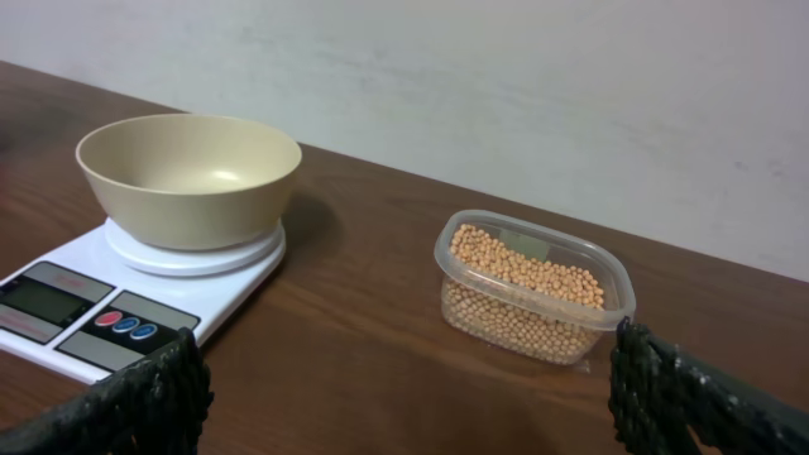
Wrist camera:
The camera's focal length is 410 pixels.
Question: Find the left/right offset of the white scale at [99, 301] relative to the tips of the gripper. Use inches.
Answer: From here, 8.5 in to the left.

Question: Find the depth of the display. Use inches.
Answer: Estimated at 11.1 in.

Question: How far do the fingertips need to slide left or right to match up with the display in inches?
Answer: I'd say 9.9 in to the left.

